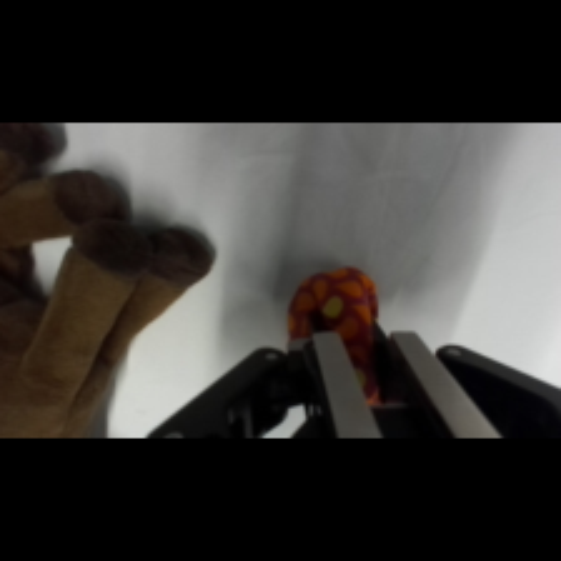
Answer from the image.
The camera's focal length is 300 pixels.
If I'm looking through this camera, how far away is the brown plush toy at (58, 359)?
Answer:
11.7 centimetres
